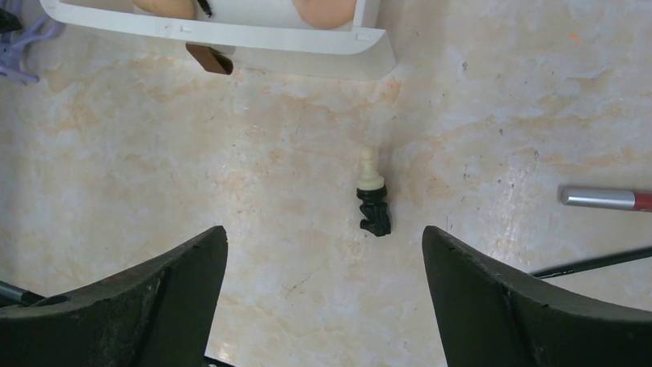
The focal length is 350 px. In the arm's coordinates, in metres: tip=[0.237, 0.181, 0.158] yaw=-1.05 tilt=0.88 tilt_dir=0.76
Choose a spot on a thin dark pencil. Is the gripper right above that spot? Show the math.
Thin dark pencil: pixel (624, 257)
Where the gripper would land: (371, 206)
Error right in the picture ≈ 0.178 m
Error up in the picture ≈ -0.032 m
Picture right, in the arm's axes = (cos(yaw), sin(yaw)) = (cos(-1.05), sin(-1.05)) = (0.498, -0.867)
Picture up, in the arm's axes = (-sin(yaw), cos(yaw)) = (0.867, 0.498)
Move = error right * picture right + error up * picture up = 0.178 * (0.498, -0.867) + (-0.032) * (0.867, 0.498) = (0.061, -0.170) m
New position = tip + move = (0.237, 0.181) + (0.061, -0.170) = (0.298, 0.011) m
Distance to move = sqrt(0.061^2 + (-0.170)^2) = 0.181 m
Lined up (within 0.02 m)? 0.181 >= 0.02, so no
